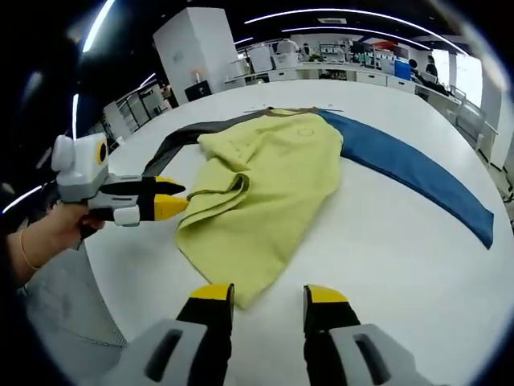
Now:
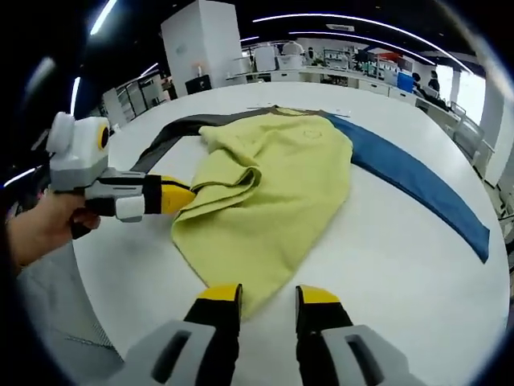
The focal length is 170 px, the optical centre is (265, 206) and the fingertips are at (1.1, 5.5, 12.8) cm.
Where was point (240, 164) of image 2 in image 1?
[232, 170]
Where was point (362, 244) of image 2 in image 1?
[352, 235]
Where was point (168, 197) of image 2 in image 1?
[160, 206]
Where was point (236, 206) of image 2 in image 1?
[232, 209]
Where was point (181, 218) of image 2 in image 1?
[183, 224]
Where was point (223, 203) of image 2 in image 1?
[220, 207]
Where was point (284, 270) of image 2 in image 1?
[277, 263]
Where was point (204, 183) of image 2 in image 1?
[197, 192]
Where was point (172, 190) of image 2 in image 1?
[164, 200]
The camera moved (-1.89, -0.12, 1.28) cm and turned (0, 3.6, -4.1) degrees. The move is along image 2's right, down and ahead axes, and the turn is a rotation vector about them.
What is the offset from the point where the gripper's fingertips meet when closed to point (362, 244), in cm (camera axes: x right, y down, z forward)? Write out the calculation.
In image 1: (352, 235)
Lens distortion: too large to triangulate
Estimated depth: about 13.5 cm
Right of the camera: about 8.9 cm
Down from the camera: about 3.4 cm
Offset = (right, down, depth) - fingertips = (8.9, 3.4, 13.5) - (1.1, 5.5, 12.8) = (7.8, -2.1, 0.7) cm
Between the fingers? no
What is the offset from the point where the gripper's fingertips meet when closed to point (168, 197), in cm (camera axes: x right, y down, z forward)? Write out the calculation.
In image 1: (160, 206)
Lens distortion: too large to triangulate
Estimated depth: about 15.1 cm
Right of the camera: about -9.8 cm
Down from the camera: about -1.0 cm
Offset = (right, down, depth) - fingertips = (-9.8, -1.0, 15.1) - (1.1, 5.5, 12.8) = (-10.9, -6.5, 2.3) cm
Between the fingers? no
